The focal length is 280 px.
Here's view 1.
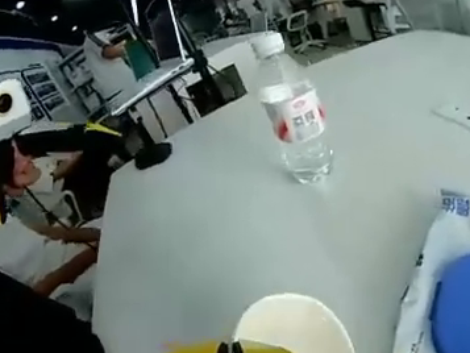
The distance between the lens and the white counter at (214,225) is 35.3 centimetres.
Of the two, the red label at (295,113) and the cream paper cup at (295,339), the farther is the red label.
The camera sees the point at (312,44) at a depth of 416.4 centimetres.
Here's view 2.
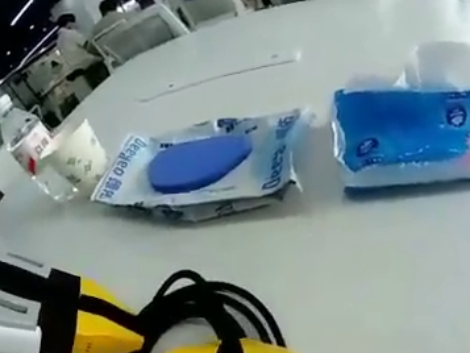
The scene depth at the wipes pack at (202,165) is 25.8 centimetres.
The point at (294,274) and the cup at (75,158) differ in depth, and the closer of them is the point at (294,274).
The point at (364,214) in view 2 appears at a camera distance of 17.7 centimetres.
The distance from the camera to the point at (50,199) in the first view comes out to 151.7 centimetres.
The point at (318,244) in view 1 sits 26.2 centimetres from the camera.
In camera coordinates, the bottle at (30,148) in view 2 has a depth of 28.8 centimetres.
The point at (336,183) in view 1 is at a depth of 32.3 centimetres.
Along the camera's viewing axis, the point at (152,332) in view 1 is 24.8 centimetres out.
